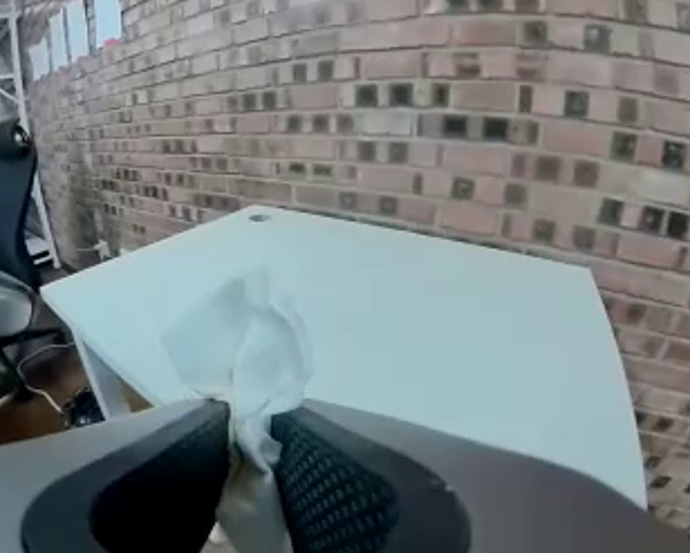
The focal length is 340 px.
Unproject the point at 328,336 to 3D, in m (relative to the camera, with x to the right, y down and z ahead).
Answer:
(-0.019, 0.075, 0.423)

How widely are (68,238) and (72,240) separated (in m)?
0.064

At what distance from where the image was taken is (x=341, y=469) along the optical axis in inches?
2.96

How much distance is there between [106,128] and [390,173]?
123.7 cm

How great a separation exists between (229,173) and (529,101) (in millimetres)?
774

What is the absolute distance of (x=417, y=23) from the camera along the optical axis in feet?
1.889

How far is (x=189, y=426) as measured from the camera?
8.1 cm

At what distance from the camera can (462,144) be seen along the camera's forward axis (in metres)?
0.649

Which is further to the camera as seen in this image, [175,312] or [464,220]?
[464,220]

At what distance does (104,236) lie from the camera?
1431 millimetres

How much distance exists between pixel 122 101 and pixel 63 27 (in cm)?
71.5

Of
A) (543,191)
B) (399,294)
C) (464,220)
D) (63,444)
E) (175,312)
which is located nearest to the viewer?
(63,444)

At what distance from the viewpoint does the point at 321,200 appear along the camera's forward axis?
2.730 ft

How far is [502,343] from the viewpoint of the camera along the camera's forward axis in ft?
1.410

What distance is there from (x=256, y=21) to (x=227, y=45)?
0.117 m

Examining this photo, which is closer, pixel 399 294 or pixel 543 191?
pixel 399 294

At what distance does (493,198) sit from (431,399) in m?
0.471

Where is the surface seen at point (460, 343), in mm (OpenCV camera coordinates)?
(144, 83, 429)

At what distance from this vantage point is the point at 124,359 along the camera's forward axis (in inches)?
13.00

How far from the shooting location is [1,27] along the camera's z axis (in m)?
1.185

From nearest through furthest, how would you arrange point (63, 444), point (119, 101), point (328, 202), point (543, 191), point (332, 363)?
point (63, 444), point (332, 363), point (543, 191), point (328, 202), point (119, 101)

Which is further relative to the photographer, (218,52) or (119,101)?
(119,101)

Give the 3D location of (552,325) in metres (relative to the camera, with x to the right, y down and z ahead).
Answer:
(0.291, 0.072, 0.466)
